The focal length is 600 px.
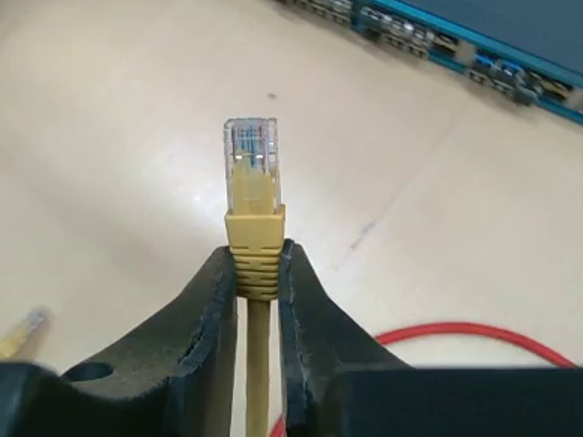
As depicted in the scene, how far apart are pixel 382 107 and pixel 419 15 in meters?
0.059

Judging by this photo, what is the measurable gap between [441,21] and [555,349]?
0.188 meters

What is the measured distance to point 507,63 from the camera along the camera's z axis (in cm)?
32.6

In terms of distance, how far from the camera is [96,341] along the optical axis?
0.339 m

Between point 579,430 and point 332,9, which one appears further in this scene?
point 332,9

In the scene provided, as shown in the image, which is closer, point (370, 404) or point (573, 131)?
point (370, 404)

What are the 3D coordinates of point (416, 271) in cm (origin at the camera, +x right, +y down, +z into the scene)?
(7.0, 2.9, 33.4)

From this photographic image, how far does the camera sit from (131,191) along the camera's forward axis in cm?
36.2

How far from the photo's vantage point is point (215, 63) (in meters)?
0.382

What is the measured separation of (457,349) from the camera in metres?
0.321

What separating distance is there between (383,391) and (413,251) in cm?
31.0

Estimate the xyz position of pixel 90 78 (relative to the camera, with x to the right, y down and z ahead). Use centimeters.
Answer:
(-13.3, -9.3, 38.6)

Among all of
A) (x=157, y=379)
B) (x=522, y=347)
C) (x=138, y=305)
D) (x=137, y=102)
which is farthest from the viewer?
(x=137, y=102)

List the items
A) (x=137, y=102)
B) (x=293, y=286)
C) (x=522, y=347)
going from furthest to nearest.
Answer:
(x=137, y=102) > (x=522, y=347) > (x=293, y=286)

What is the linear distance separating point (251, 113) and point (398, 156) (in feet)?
0.311

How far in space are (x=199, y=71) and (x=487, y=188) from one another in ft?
0.635

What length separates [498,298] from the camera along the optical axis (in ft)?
1.072

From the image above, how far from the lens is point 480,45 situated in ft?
1.066

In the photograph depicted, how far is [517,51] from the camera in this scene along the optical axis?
1.048 feet

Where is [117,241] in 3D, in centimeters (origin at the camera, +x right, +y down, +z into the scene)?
(-10.4, 1.3, 35.4)

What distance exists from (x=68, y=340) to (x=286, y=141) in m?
0.172

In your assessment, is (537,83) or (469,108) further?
(469,108)

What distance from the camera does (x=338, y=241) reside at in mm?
343
